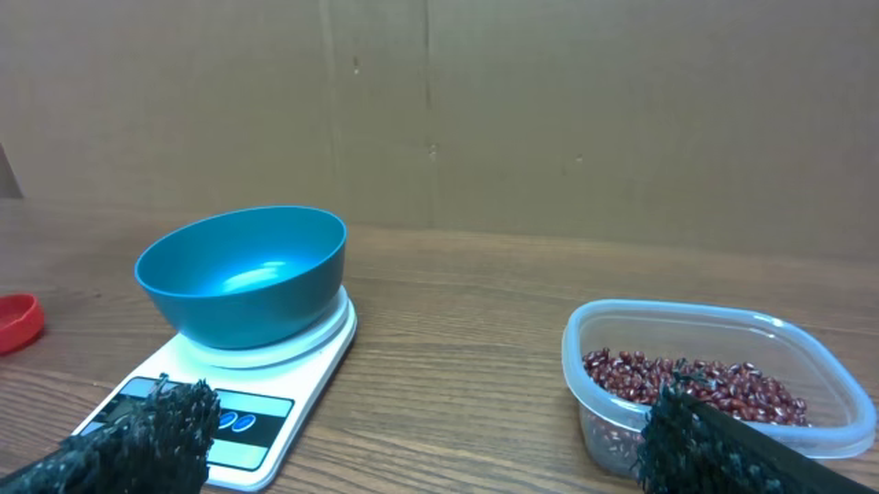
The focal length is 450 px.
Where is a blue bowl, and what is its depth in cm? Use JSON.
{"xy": [239, 275], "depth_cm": 44.1}
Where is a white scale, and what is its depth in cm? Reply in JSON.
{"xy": [269, 379], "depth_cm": 33.9}
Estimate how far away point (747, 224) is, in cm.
54.4
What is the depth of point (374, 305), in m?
0.472
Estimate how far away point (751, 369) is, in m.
0.311
